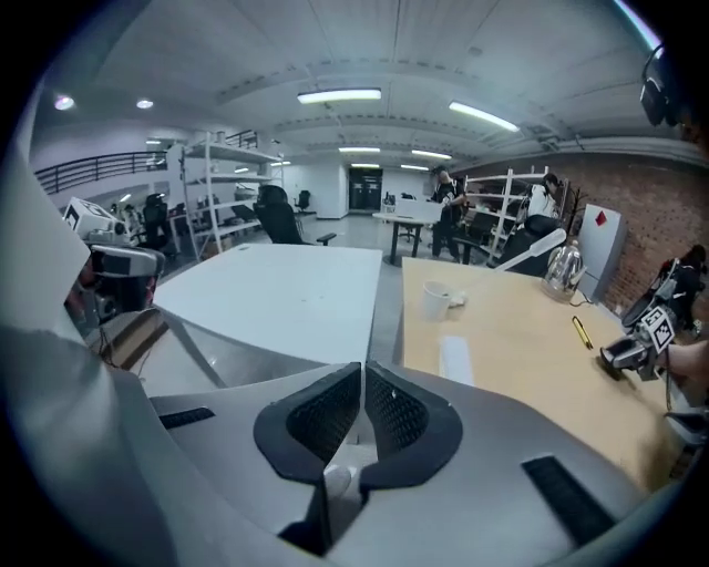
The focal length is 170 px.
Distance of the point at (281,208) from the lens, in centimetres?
Along the camera's viewing axis, the point at (281,208) is 109.9 centimetres out.
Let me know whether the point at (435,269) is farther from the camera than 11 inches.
Yes.
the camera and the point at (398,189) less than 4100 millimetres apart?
No.
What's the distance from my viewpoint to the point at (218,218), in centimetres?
The distance from the camera to the point at (218,218) is 244.6 centimetres.
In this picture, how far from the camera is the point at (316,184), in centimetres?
From the viewpoint of this photo, the point at (316,184) is 557.4 centimetres away.
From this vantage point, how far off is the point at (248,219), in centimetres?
Measured from the camera, the point at (248,219) is 271.5 centimetres away.
